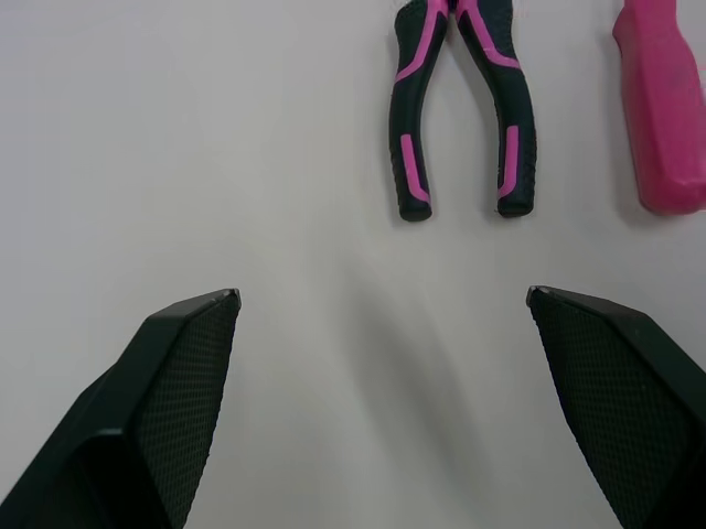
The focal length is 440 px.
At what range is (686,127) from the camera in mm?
143

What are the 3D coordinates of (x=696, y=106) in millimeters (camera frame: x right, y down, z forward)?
(118, -54, 144)

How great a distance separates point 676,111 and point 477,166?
0.068m

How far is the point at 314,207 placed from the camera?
7.26 inches

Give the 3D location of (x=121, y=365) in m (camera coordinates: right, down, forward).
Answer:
(-0.033, 0.015, 0.063)

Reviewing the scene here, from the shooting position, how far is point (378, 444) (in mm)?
153

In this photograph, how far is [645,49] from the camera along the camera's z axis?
156mm

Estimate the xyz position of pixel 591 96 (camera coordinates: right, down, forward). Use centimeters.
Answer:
(9.9, -6.9, 17.4)

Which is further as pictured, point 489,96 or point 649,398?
point 489,96

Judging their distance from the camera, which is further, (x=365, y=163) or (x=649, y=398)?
(x=365, y=163)

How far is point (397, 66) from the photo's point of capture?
0.603ft

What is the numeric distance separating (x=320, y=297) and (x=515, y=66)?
0.387ft

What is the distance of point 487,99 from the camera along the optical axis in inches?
7.21

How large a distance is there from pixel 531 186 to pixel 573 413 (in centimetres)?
9.5

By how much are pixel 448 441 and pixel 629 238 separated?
0.099m

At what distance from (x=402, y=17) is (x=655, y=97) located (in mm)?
105

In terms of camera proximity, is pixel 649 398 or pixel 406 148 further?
pixel 406 148

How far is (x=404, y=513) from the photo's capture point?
145 millimetres

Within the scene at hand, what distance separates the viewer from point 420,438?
0.151 m

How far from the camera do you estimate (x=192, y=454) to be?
7.2 centimetres

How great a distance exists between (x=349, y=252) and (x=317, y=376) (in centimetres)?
5.0
